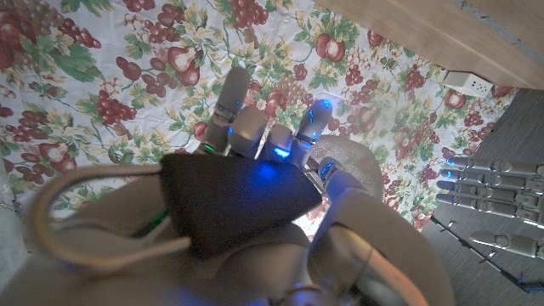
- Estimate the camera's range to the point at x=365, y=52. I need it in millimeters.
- About 575 mm.
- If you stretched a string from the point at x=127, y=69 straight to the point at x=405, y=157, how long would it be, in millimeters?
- Roughly 960 mm in a straight line.
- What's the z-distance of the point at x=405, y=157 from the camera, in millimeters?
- Around 770 mm.
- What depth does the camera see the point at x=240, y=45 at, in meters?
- I'd estimate 0.495 m.
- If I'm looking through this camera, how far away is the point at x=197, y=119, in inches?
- That's 21.5 in.
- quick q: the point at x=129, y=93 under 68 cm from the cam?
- yep
